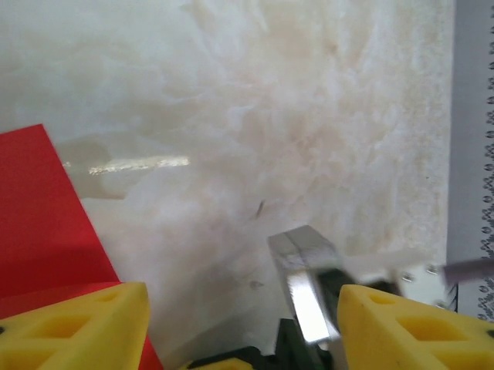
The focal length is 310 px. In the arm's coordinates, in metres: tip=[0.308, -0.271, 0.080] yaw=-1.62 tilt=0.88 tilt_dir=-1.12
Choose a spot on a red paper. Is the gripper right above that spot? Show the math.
Red paper: at (38, 216)
Where the gripper would land: (139, 253)
Error right in the picture ≈ -0.038 m
Error up in the picture ≈ 0.022 m
Picture right, in the arm's axes = (cos(yaw), sin(yaw)) = (cos(-1.62), sin(-1.62)) = (-0.049, -0.999)
Picture up, in the arm's axes = (-sin(yaw), cos(yaw)) = (0.999, -0.049)
Move = error right · picture right + error up · picture up = -0.038 · (-0.049, -0.999) + 0.022 · (0.999, -0.049) = (0.024, 0.037) m
Target = tip + move = (0.308, -0.271) + (0.024, 0.037) = (0.332, -0.234) m
Length of the move = √(0.024² + 0.037²) = 0.044 m
Lined up (within 0.02 m)? 0.044 ≥ 0.02, so no
